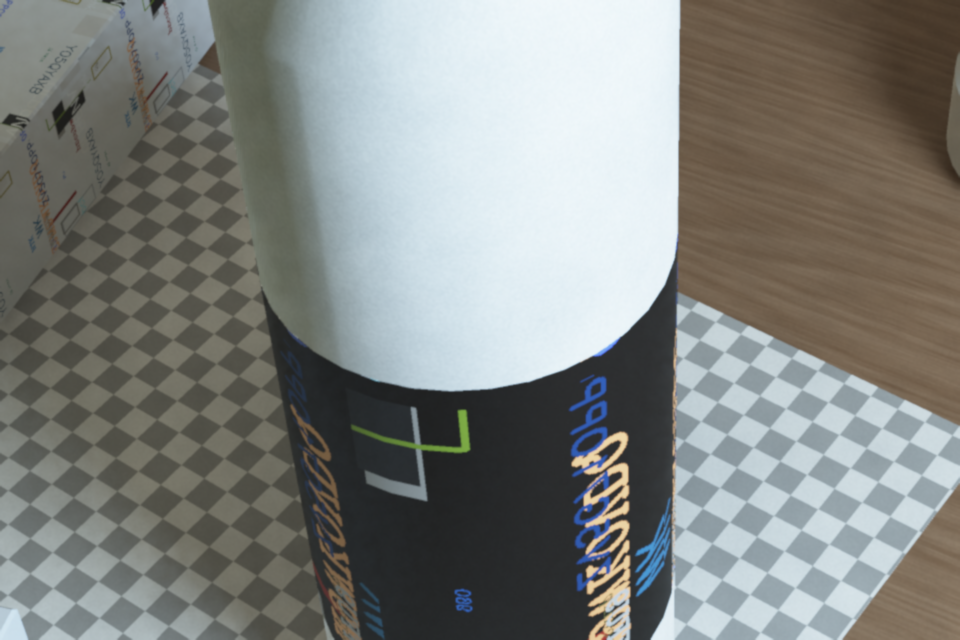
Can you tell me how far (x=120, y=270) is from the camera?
68.1 cm

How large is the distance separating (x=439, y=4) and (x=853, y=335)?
0.303 meters

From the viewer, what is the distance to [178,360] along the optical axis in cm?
65.4

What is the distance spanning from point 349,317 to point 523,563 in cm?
8.0

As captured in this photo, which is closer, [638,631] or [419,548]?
[419,548]

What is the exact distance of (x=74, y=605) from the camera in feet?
1.952

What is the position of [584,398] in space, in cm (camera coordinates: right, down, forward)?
(2.1, 1.6, 44.4)

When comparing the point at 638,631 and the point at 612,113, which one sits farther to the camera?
the point at 638,631

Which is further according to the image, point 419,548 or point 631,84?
point 419,548

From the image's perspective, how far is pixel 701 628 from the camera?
22.76 inches

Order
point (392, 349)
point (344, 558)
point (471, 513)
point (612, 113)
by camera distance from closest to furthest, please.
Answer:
point (612, 113) → point (392, 349) → point (471, 513) → point (344, 558)

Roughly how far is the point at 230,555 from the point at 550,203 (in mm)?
234

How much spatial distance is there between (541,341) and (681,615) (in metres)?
0.176

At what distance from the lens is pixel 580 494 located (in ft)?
1.526

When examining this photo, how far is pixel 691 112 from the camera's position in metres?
0.716

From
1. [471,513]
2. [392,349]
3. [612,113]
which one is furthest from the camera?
[471,513]

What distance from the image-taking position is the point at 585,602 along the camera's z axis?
493 millimetres

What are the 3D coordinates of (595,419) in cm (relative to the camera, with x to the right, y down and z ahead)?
(2.3, 2.0, 45.1)

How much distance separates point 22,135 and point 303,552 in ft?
0.506

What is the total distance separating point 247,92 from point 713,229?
30.1cm

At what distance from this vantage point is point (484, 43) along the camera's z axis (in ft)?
1.228

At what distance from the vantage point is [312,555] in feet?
1.707

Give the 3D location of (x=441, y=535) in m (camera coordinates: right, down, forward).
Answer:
(-0.008, 0.045, 0.467)
